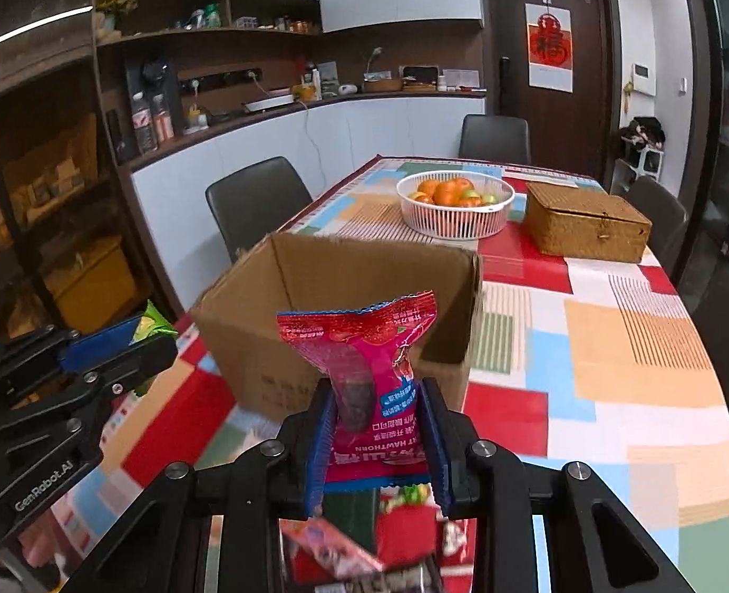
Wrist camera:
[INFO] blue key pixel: not in the image
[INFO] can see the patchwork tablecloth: Y
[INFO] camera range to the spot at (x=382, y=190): 89.5 centimetres
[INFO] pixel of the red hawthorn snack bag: (x=372, y=359)
